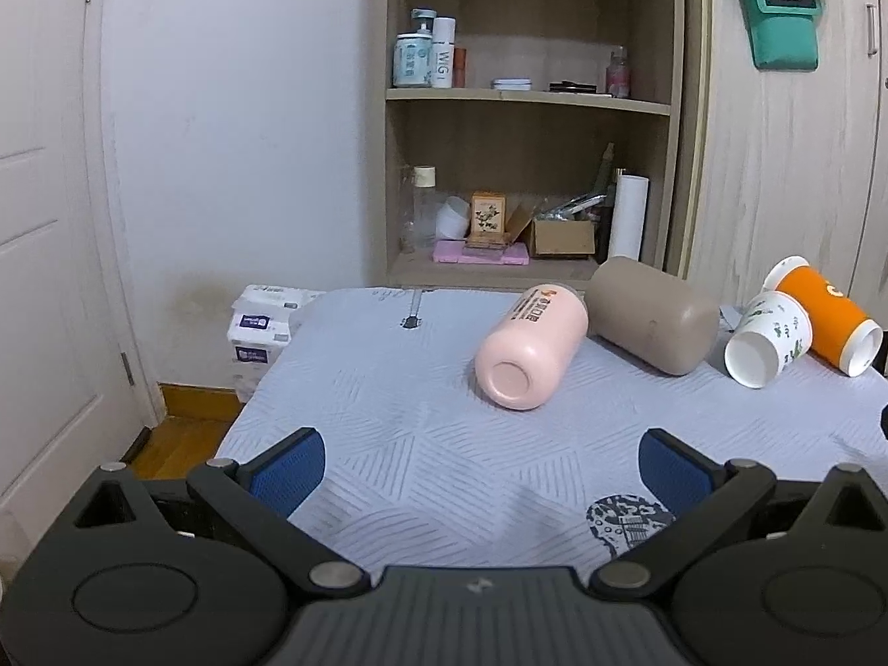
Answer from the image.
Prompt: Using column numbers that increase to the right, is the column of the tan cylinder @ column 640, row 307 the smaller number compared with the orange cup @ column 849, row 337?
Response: Yes.

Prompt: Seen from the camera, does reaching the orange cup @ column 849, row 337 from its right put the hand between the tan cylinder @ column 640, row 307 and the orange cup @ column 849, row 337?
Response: No.

